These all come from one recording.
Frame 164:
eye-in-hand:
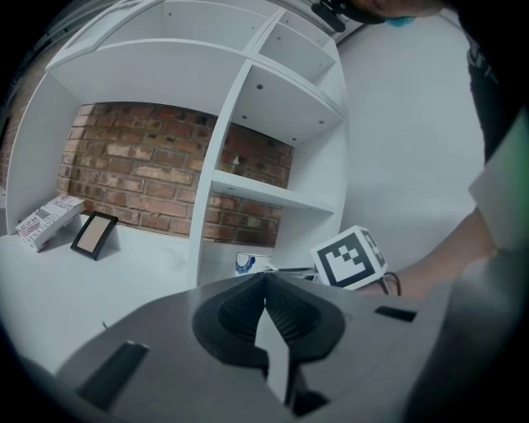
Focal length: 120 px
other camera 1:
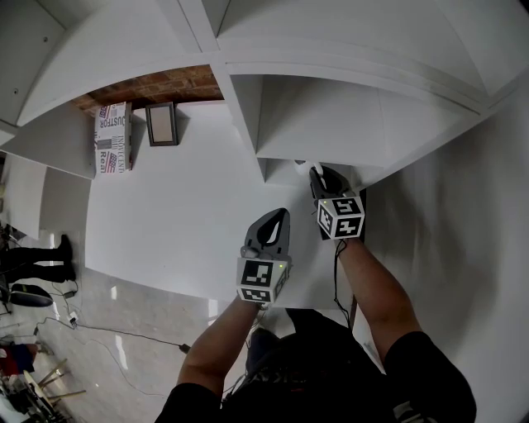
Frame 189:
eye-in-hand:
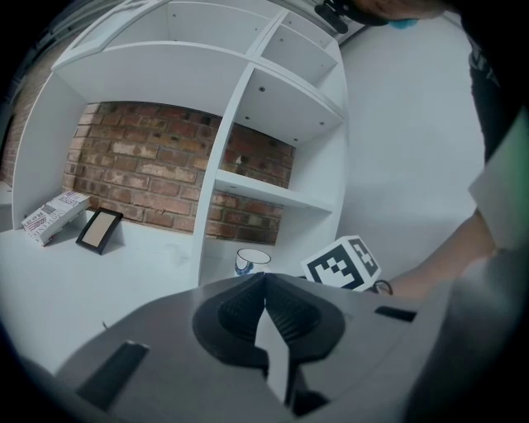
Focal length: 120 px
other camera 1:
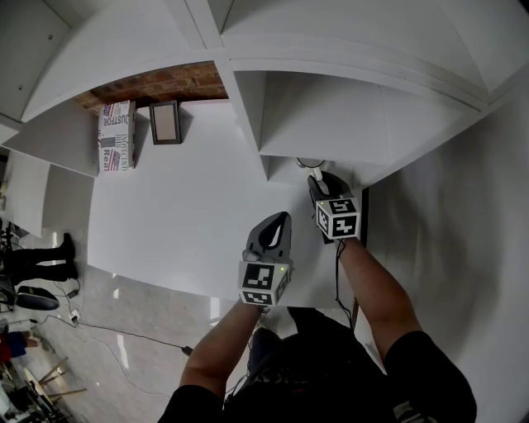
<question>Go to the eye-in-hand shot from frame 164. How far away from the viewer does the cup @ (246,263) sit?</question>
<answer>24.2cm</answer>
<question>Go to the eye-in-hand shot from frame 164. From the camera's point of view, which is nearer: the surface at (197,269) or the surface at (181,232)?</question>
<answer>The surface at (197,269)</answer>
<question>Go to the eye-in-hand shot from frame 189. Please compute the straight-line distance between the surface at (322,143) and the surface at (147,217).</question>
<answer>66.2cm</answer>
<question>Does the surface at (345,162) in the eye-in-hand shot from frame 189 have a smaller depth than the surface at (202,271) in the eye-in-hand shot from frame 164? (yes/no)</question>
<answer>Yes</answer>
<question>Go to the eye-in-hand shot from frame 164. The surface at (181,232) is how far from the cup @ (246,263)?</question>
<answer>32.3cm</answer>
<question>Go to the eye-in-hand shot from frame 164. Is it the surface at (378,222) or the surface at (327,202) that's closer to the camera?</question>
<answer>The surface at (327,202)</answer>
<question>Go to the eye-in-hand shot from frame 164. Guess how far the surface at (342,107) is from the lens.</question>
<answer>26.4cm</answer>
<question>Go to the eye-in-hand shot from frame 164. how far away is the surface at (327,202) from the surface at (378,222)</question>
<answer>38.2cm</answer>
